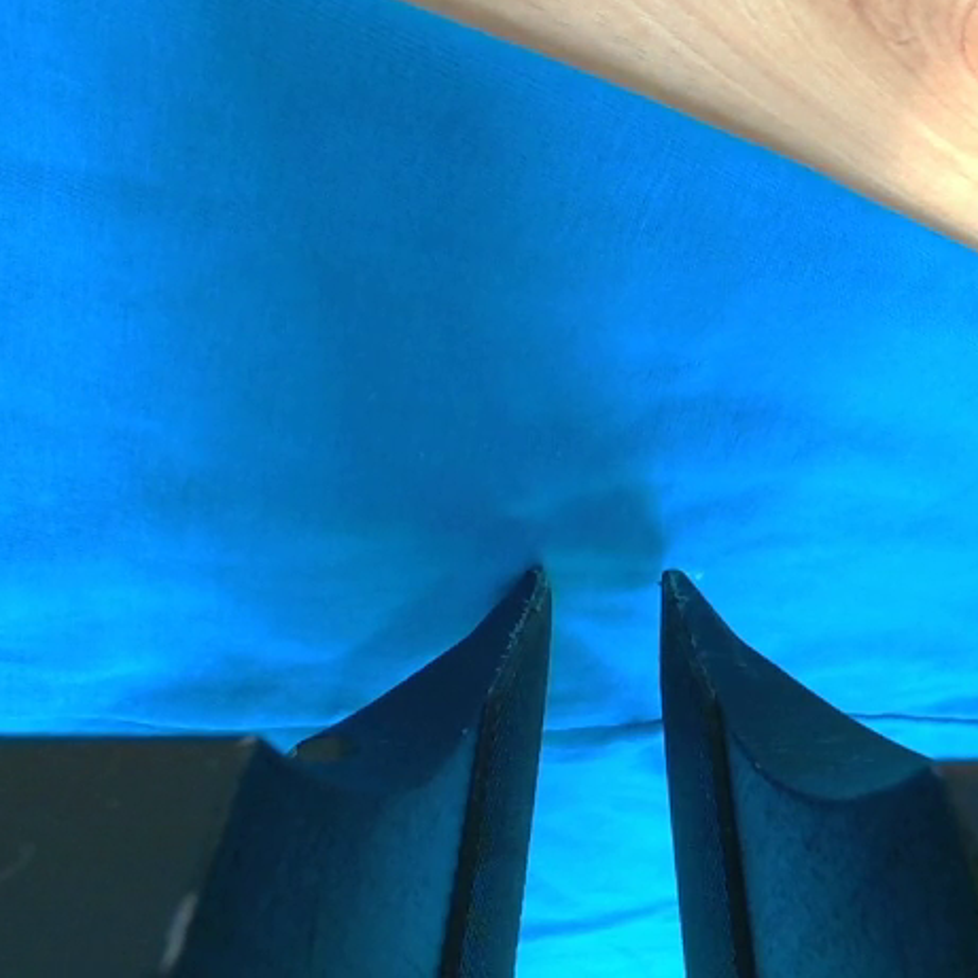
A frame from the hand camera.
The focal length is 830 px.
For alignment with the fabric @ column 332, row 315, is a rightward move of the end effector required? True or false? False.
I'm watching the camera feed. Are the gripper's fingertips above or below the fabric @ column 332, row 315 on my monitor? Below.
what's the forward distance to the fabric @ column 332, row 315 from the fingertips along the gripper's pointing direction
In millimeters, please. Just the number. 7
